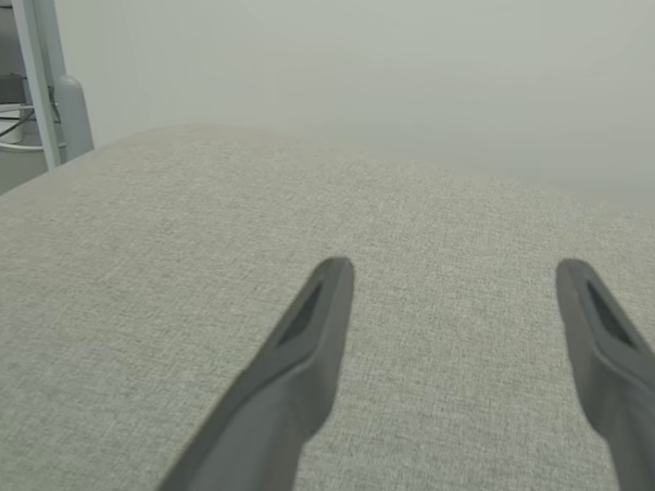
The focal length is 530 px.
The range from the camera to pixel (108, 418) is 9.2 in.
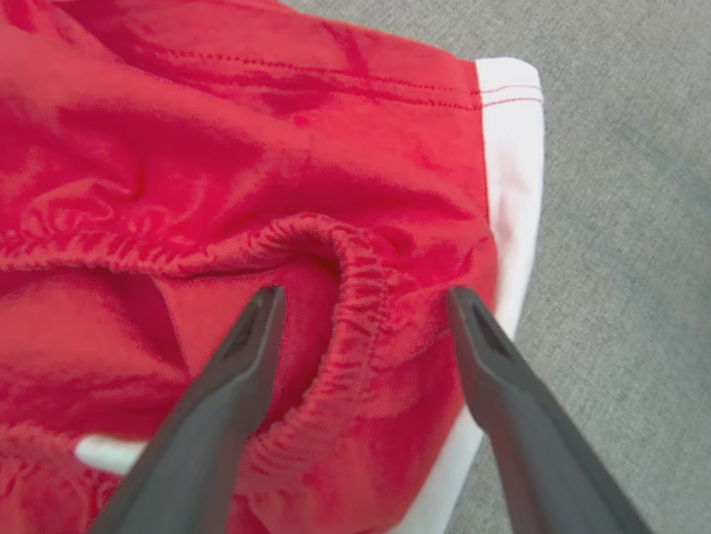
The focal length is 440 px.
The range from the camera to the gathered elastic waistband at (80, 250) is 4.4 in.
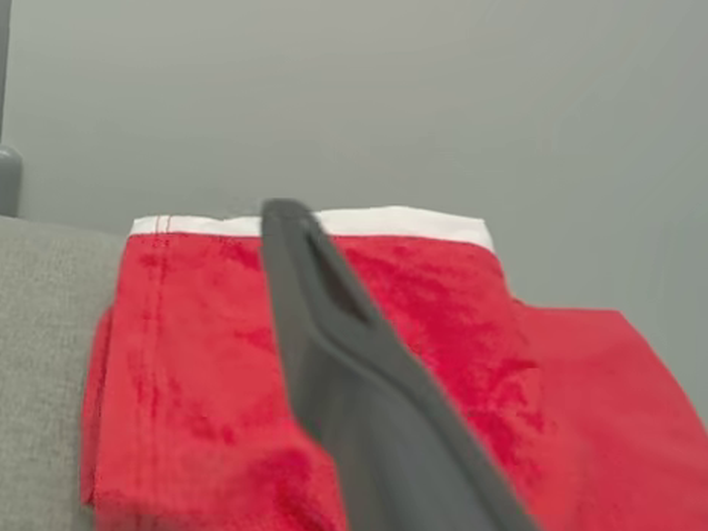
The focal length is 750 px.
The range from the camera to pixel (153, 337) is 10.4 in.
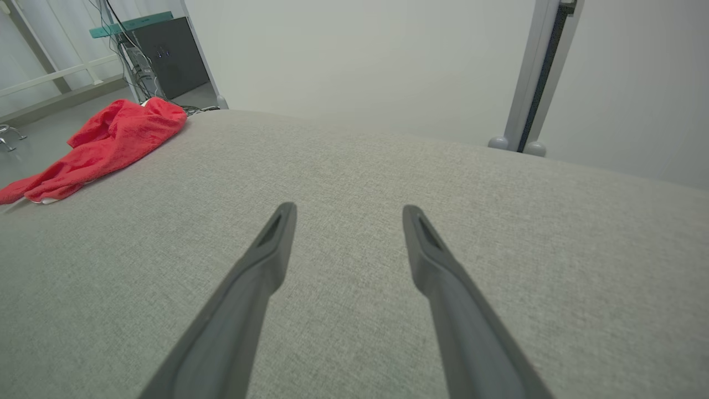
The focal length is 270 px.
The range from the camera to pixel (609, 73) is 16.7 in.
